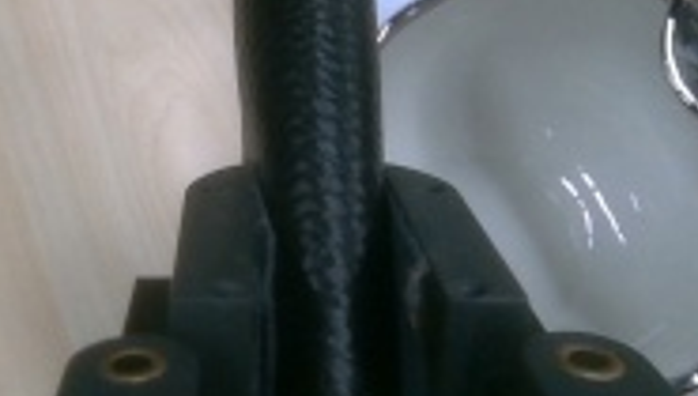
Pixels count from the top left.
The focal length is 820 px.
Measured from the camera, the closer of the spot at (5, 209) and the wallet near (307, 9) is the wallet near (307, 9).
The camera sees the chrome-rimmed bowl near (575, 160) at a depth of 10.8in.
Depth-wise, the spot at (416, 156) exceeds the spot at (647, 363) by 8.4in.
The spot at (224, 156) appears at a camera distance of 12.1in.
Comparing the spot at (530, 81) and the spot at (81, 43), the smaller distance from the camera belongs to the spot at (530, 81).
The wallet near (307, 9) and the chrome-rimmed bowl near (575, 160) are 7.0in apart.
